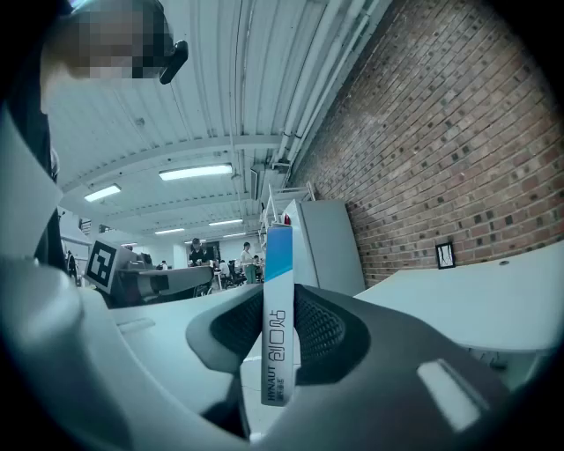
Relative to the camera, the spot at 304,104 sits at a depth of 49.1 in.
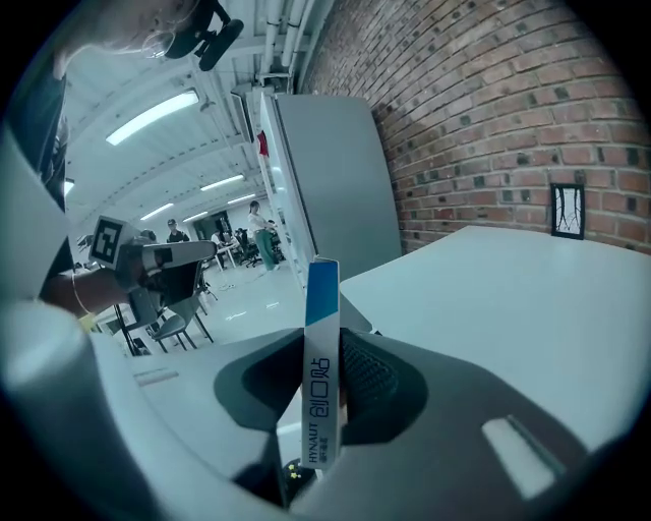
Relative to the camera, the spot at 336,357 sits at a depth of 3.6 in.
